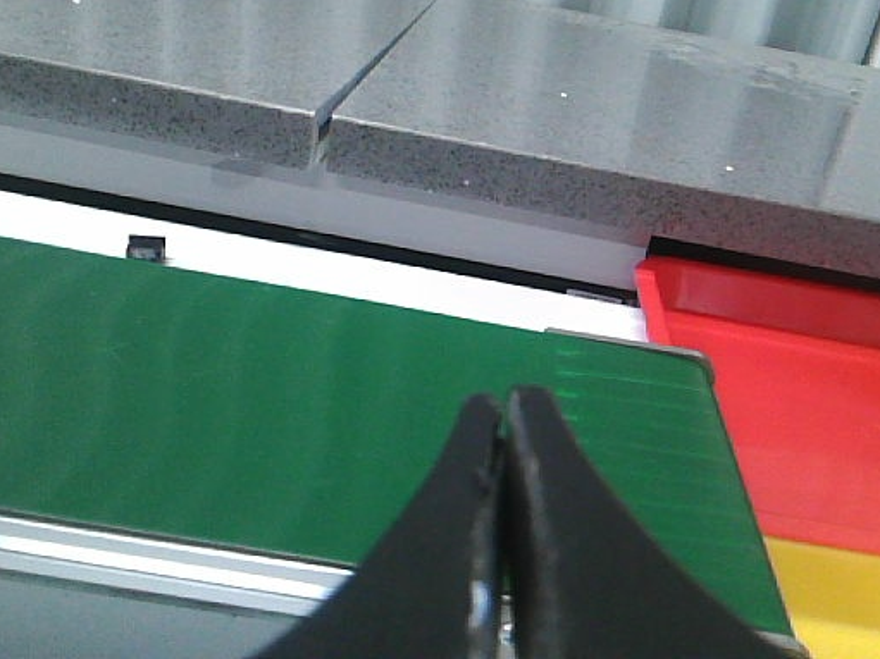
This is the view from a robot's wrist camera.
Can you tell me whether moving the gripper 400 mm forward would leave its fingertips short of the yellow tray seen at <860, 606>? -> nope
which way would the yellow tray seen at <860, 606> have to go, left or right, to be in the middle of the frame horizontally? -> left
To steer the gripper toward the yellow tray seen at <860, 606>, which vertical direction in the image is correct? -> down
